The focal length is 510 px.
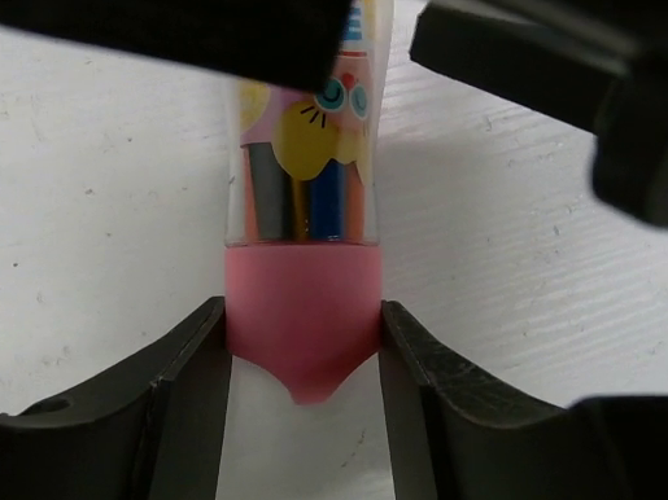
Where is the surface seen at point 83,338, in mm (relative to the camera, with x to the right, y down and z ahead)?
(-79, 28, 158)

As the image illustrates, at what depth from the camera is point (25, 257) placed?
0.159 metres

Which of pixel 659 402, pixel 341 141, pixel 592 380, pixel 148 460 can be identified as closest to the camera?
pixel 659 402

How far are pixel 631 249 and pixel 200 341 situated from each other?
0.446 feet

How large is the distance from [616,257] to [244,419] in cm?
12.8

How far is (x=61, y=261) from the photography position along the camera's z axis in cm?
15.9

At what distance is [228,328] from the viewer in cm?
13.0

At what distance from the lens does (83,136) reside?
16.3 cm

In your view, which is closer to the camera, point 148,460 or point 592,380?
point 148,460

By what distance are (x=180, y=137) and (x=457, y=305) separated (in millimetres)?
103

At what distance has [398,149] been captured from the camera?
0.163 metres

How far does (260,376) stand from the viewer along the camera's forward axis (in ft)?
0.517

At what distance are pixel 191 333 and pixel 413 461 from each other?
5.3 cm

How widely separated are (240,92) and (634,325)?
138 mm

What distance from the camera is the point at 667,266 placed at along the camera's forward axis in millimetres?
162

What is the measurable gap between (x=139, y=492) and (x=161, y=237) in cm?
10.1

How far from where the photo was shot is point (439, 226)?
6.37 inches

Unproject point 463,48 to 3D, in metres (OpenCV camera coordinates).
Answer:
(0.027, -0.043, 0.108)

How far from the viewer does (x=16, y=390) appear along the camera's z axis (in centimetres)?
15.6

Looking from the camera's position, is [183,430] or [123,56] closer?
[183,430]

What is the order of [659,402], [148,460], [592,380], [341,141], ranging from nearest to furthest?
[659,402]
[148,460]
[341,141]
[592,380]

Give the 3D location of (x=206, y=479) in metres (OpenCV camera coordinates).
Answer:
(-0.028, 0.051, 0.111)
